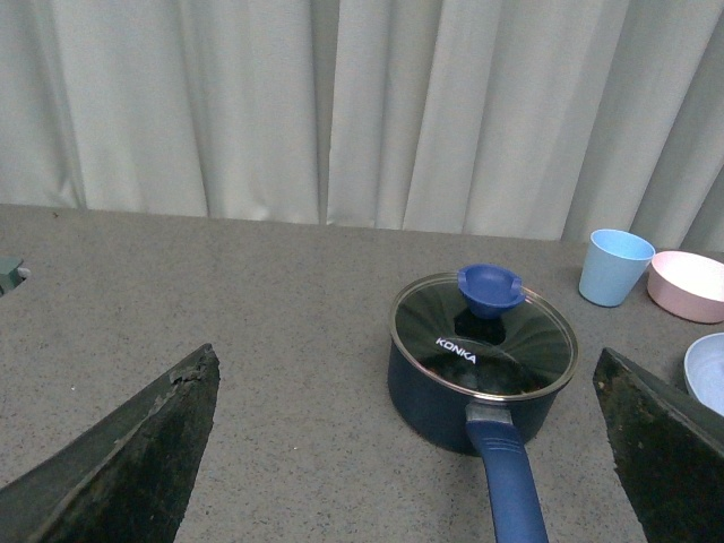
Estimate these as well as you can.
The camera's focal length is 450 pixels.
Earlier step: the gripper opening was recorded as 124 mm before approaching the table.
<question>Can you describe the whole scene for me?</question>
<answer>A dark blue pot with a long handle and a see-through lid sits on a speckled grey-brown surface in front of a pale curtain. On the right are a light blue cup, a pink container and part of a white round item. Two dark gripper fingers reach in from the lower left and right.</answer>
<question>Tell me the distance from the camera to the point at (239, 188). Report lengths in cm.</question>
<answer>72.0</answer>
<question>I'd like the distance from the camera to the pot near (437, 391). Report lengths in cm.</question>
<answer>36.2</answer>
<question>100 centimetres — is the point at (296, 126) closer than that to the camera?</question>
<answer>Yes.</answer>
<question>What distance is the point at (529, 396) from the camera at? Report lengths in cm.</question>
<answer>34.2</answer>
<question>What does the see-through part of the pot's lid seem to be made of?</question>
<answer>Dark tinted glass</answer>
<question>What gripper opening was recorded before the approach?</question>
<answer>The recorded gripper opening was 124 mm.</answer>
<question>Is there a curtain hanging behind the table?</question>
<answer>Yes, a pale curtain hangs along the back.</answer>
